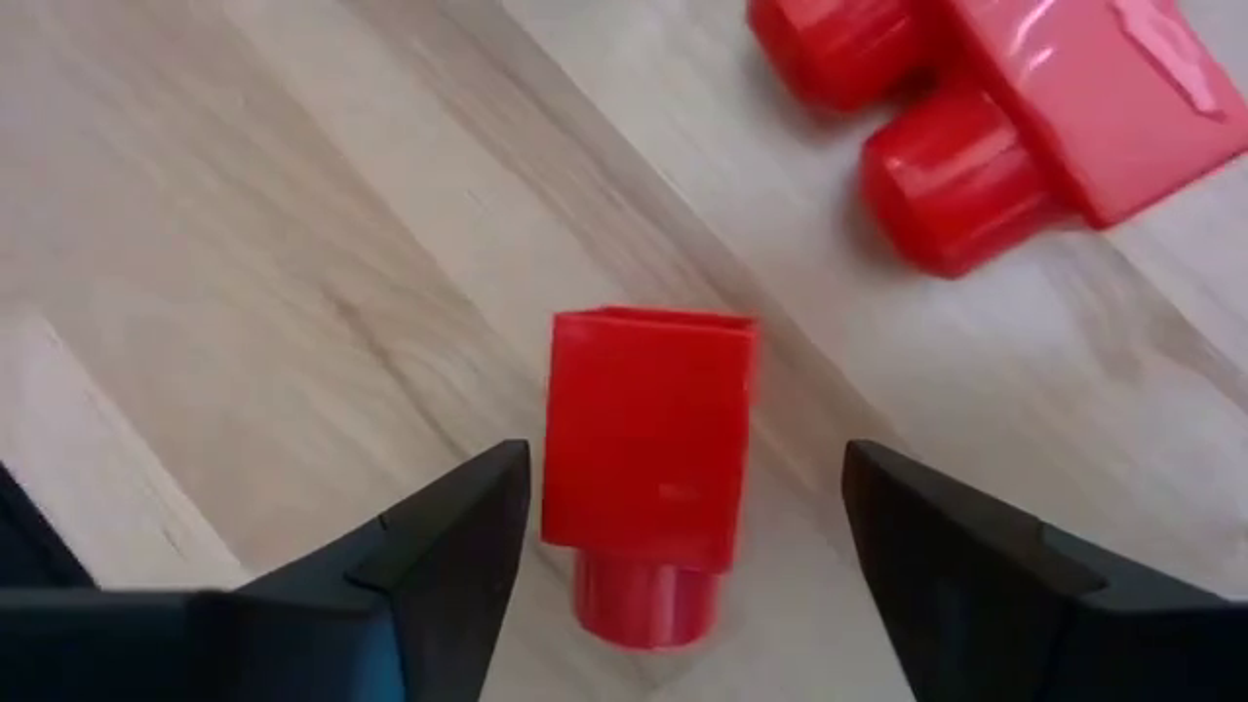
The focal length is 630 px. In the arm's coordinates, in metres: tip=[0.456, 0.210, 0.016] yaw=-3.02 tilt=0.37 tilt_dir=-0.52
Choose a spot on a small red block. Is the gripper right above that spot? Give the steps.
Small red block: at (648, 468)
Spot straight below the gripper: (688, 460)
Error right in the image ~ -0.002 m
Error up in the image ~ 0.004 m
Image right, in the arm's axes = (cos(yaw), sin(yaw)) = (cos(-3.02), sin(-3.02)) = (-0.993, -0.121)
Image up, in the arm's axes = (-sin(yaw), cos(yaw)) = (0.121, -0.993)
Move = error right * image right + error up * image up = -0.002 * (-0.993, -0.121) + 0.004 * (0.121, -0.993) = (0.002, -0.004) m
New position = tip + move = (0.456, 0.210) + (0.002, -0.004) = (0.458, 0.206) m
Length of the move = sqrt(0.002**2 + (-0.004)**2) = 0.004 m
Lined up (within 0.02 m)? 0.004 < 0.02, so yes
